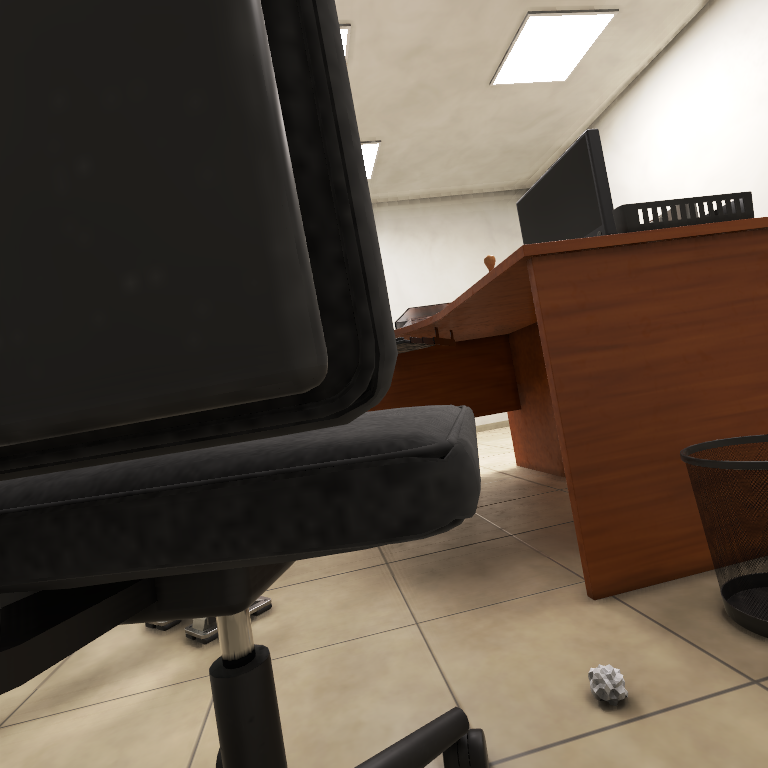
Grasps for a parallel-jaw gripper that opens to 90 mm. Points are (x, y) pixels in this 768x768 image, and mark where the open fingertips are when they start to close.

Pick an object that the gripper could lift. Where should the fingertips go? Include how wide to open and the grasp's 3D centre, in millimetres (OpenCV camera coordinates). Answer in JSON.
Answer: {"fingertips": [[584, 677], [635, 704]], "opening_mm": 81, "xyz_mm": [322, 438, 658]}

